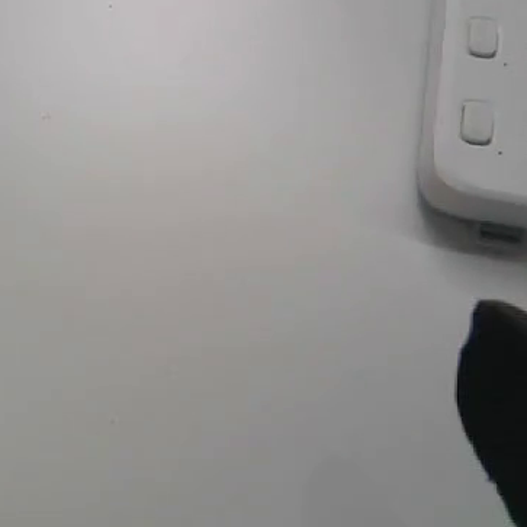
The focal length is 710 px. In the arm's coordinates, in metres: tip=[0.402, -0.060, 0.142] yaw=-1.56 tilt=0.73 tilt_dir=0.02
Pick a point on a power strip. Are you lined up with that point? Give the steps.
Power strip: pixel (519, 145)
Going straight down, the gripper lands at: (183, 435)
Gap right in the image ≈ 0.130 m
Gap up in the image ≈ 0.106 m
Image right, in the arm's axes = (cos(yaw), sin(yaw)) = (cos(-1.56), sin(-1.56)) = (0.011, -1.000)
Image up, in the arm's axes = (-sin(yaw), cos(yaw)) = (1.000, 0.011)
Move = gap right * image right + gap up * image up = 0.130 * (0.011, -1.000) + 0.106 * (1.000, 0.011) = (0.107, -0.129) m
Goal = tip + move = (0.402, -0.060) + (0.107, -0.129) = (0.509, -0.189) m
Distance to move = sqrt(0.107^2 + (-0.129)^2) = 0.168 m
Lined up (within 0.02 m)? 0.168 >= 0.02, so no
